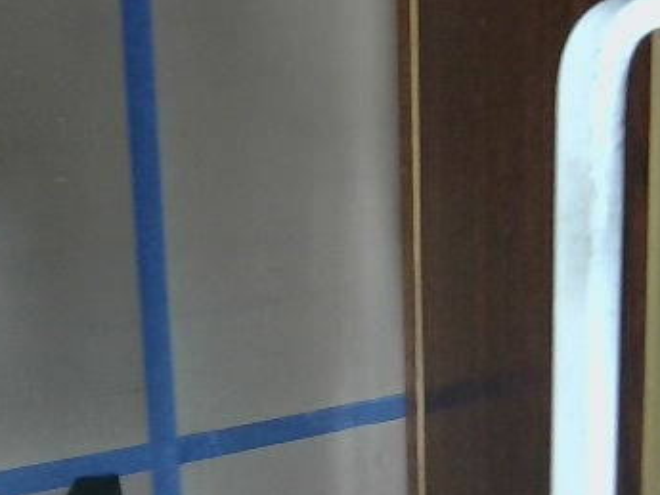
Range to point x=410, y=184?
(a) 162 millimetres
(b) 327 millimetres
(c) 80 millimetres
Answer: b
If you measured straight from point x=299, y=121 to point x=22, y=41 with a ruler, what would you get?
(a) 51 millimetres
(b) 98 millimetres
Answer: b
Does point x=289, y=411 fall at a range of less than 200 millimetres from the camera?
(a) No
(b) Yes
Answer: a
